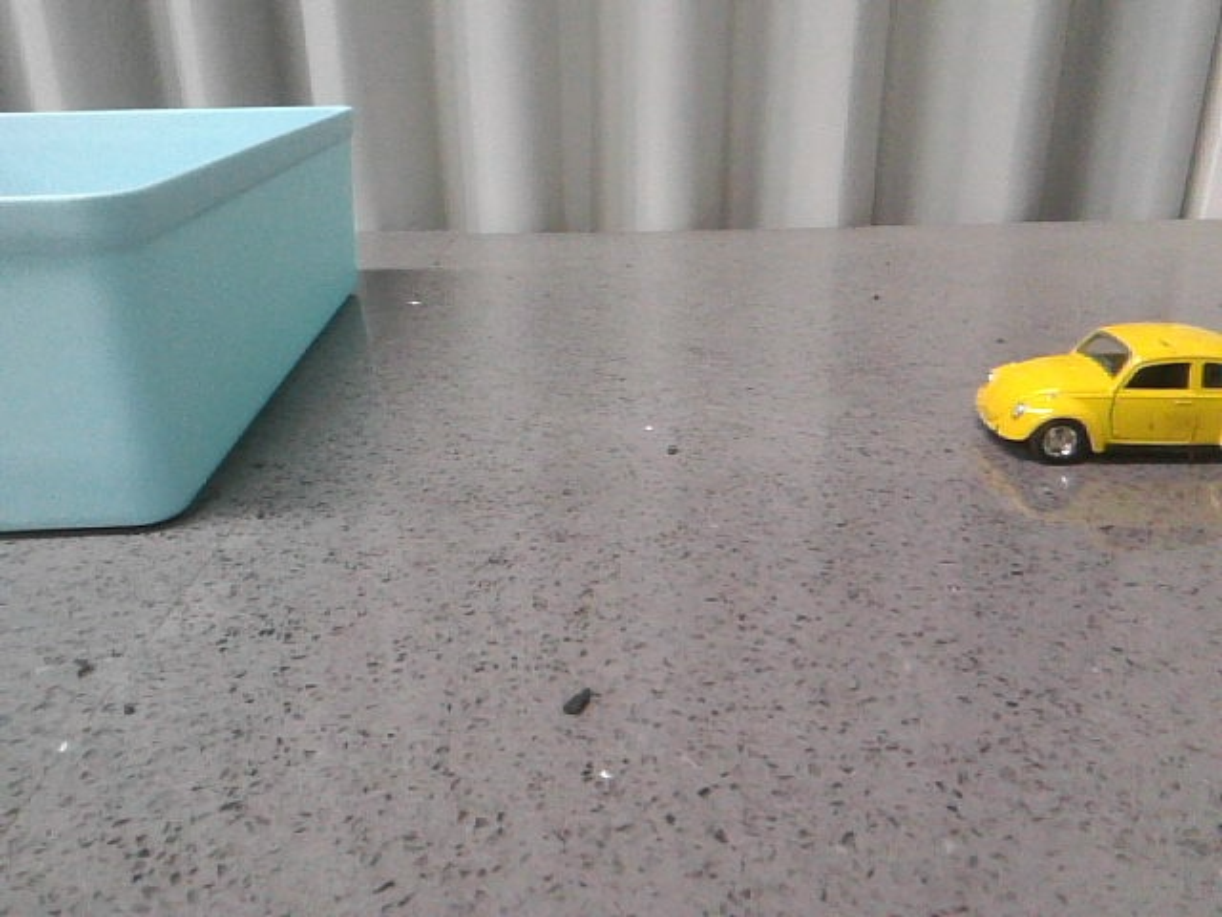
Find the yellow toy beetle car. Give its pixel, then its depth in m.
(1121, 383), 0.315 m
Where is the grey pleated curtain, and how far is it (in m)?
(470, 115), 0.710 m
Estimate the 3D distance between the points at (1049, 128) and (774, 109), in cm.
24.6
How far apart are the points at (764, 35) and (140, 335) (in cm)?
60.8
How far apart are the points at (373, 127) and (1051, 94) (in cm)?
55.0
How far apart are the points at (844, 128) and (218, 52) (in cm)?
46.6
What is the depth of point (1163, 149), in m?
0.70
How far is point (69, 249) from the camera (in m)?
0.25
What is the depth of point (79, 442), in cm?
27.1
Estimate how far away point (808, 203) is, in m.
0.72
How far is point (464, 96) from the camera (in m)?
0.72
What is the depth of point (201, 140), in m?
0.53
